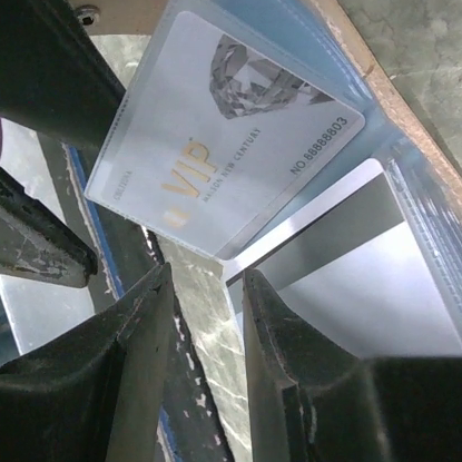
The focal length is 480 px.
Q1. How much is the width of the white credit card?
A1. about 5.4 centimetres

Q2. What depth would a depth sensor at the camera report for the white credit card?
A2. about 13.1 centimetres

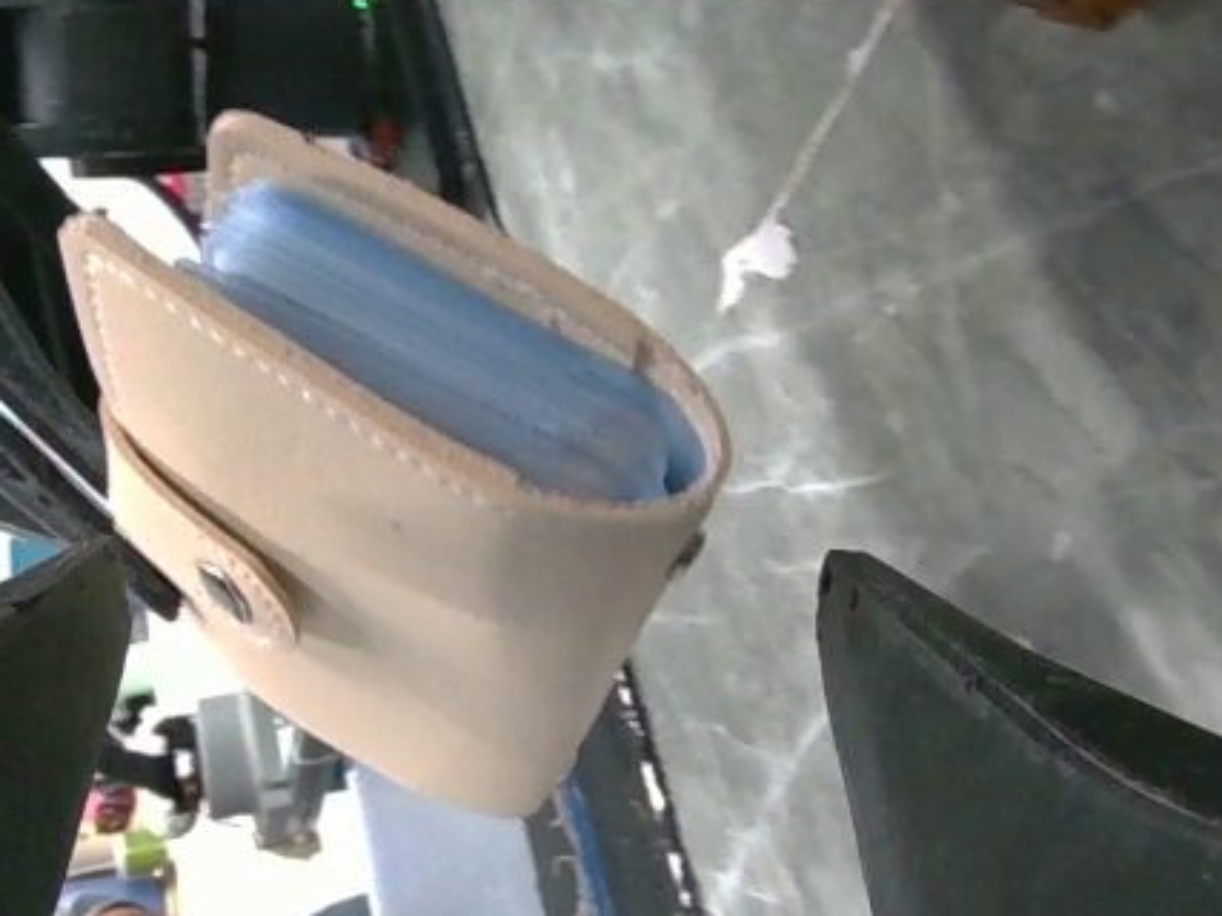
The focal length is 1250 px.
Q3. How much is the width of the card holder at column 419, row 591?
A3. about 7.5 centimetres

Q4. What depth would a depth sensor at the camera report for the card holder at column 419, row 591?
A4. about 14.6 centimetres

